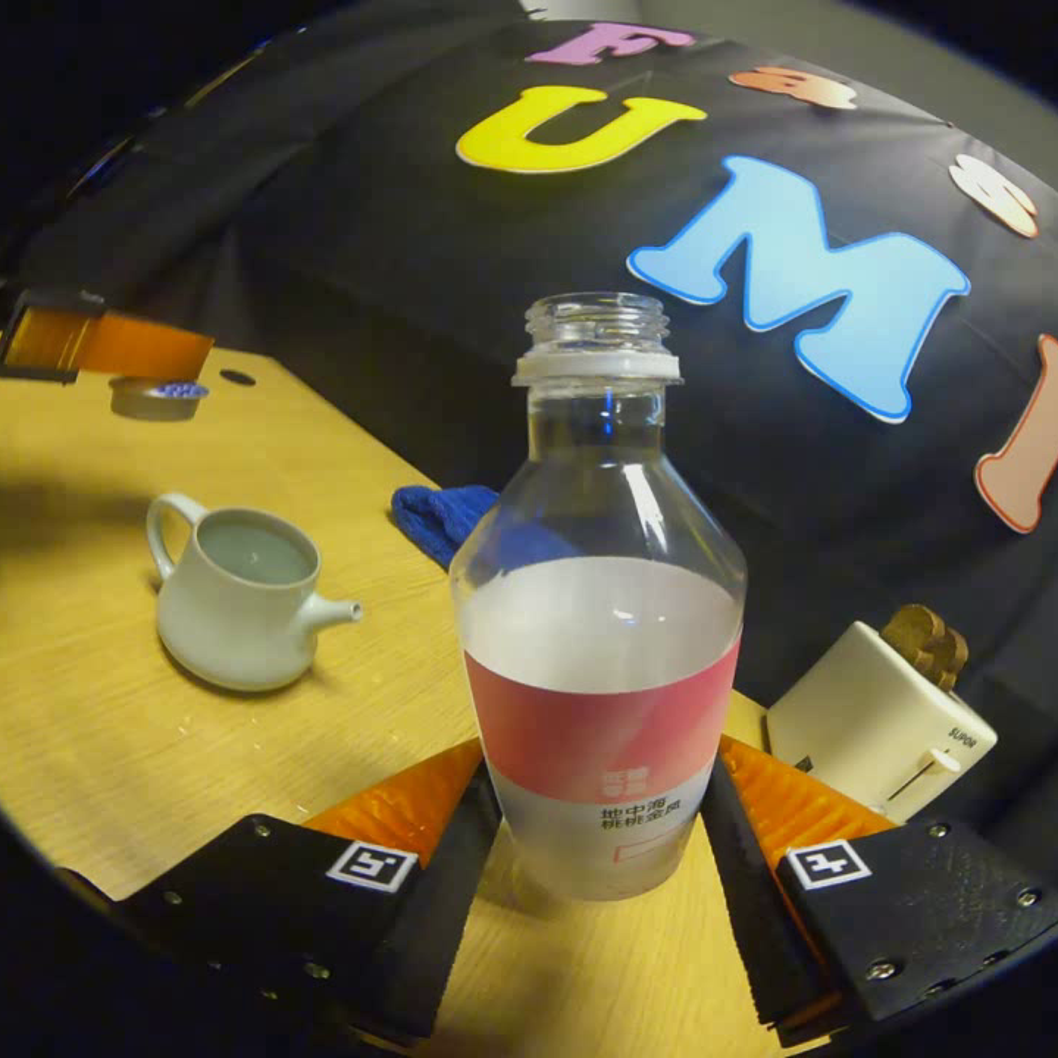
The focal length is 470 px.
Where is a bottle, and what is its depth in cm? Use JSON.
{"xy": [598, 567], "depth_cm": 7.3}
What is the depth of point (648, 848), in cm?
9.1
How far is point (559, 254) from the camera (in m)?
0.45
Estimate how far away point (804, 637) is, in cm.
48.4
